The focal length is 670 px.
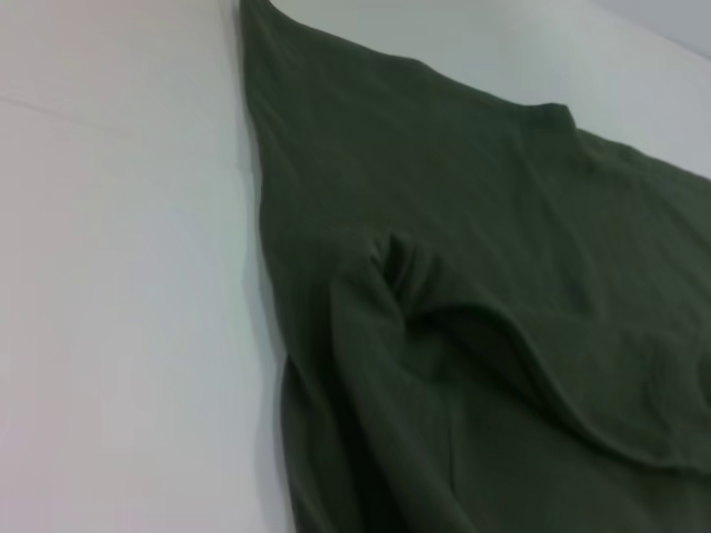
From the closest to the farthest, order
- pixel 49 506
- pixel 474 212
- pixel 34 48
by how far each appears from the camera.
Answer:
pixel 49 506
pixel 34 48
pixel 474 212

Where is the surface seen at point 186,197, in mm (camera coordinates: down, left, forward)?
(-31, 68, 287)

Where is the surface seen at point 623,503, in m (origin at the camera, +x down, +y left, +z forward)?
(0.095, -0.112, 0.277)

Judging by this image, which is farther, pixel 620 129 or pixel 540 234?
pixel 620 129

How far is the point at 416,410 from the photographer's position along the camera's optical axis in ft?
0.838

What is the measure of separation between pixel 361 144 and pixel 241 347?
167 mm

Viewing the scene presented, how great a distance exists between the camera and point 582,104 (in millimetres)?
583

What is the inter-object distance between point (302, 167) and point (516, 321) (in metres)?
0.126

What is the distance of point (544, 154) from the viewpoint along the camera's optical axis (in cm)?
47.4

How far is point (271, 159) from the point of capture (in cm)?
33.1

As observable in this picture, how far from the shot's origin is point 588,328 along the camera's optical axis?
0.351 m

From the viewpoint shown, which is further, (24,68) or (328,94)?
(328,94)

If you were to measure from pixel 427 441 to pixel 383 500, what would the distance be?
0.111 feet

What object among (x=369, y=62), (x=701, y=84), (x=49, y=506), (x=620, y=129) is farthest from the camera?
(x=701, y=84)

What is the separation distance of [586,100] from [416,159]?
27.8cm

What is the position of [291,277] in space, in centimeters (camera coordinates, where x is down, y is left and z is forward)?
(0.3, 2.3, 27.3)

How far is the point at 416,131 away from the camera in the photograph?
0.414 meters

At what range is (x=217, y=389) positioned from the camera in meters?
0.230

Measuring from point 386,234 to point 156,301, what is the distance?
12.5cm

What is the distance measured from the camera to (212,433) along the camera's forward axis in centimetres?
21.8

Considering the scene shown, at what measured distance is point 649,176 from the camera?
535mm

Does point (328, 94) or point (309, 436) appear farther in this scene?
point (328, 94)

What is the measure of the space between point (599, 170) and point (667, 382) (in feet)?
0.657
